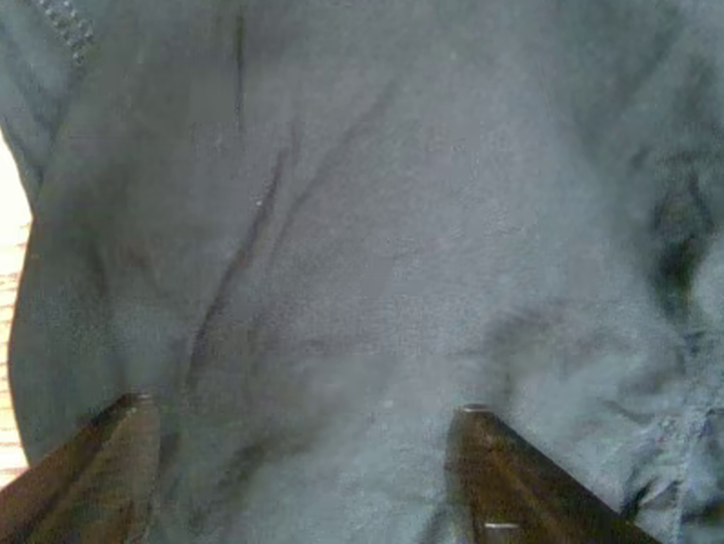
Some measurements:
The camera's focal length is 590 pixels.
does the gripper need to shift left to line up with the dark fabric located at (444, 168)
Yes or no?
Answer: No
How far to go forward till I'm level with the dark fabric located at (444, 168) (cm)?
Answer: 10.6cm
